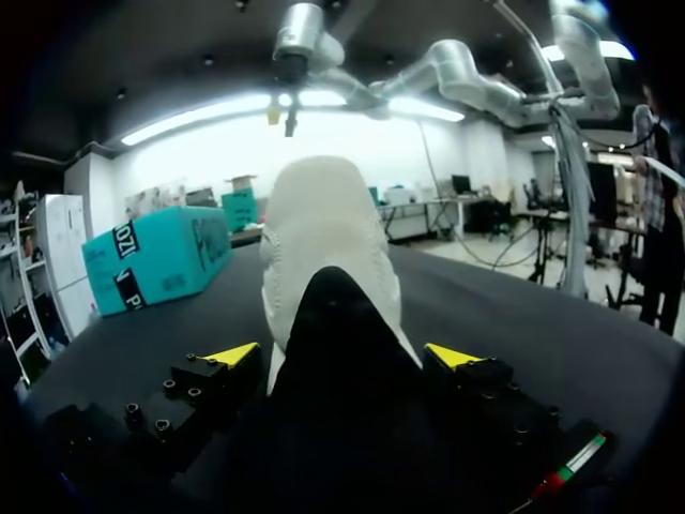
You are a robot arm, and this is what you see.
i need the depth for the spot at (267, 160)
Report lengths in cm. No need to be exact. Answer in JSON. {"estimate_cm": 281}
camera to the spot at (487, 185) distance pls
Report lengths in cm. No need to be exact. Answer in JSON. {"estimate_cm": 392}
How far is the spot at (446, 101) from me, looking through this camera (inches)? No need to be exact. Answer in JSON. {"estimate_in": 121}
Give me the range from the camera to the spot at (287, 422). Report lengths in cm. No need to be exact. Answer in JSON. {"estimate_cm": 9}
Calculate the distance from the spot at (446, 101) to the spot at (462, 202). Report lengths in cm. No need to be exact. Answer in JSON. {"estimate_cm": 199}
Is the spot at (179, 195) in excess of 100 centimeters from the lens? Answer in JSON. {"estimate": true}
